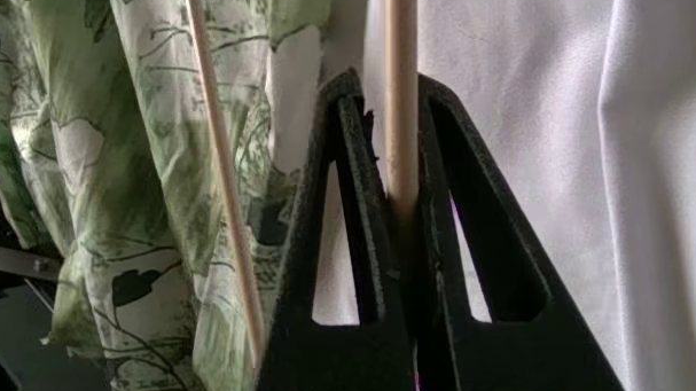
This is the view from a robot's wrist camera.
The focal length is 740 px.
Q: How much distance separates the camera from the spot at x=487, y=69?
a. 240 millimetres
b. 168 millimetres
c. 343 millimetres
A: b.
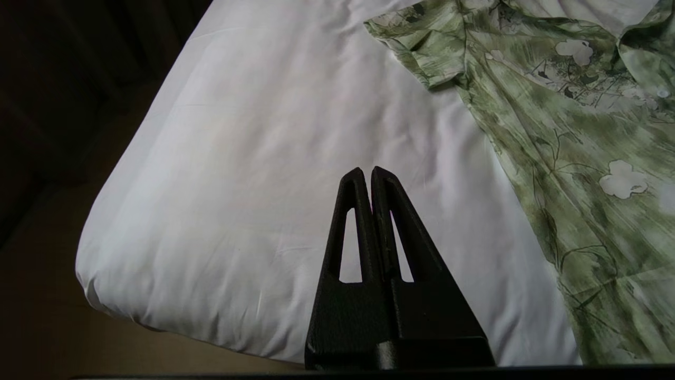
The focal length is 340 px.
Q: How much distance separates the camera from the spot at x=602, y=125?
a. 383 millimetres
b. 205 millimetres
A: a.
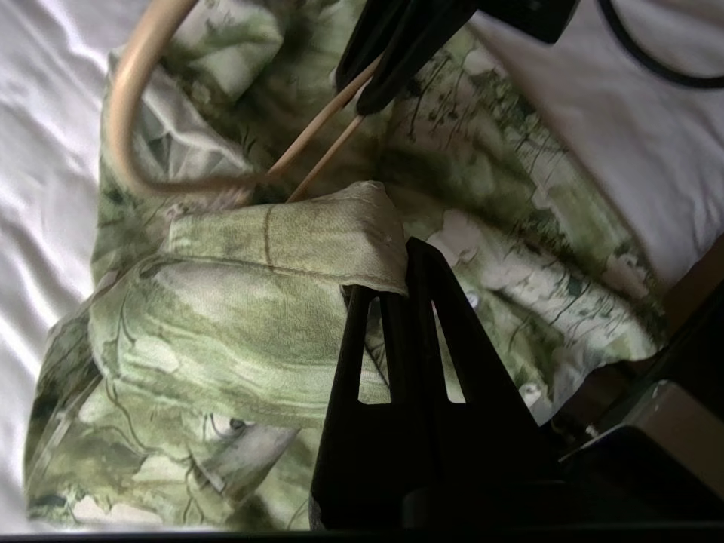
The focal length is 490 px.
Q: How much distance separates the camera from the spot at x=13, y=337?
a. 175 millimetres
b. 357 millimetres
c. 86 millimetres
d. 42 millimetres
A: b.
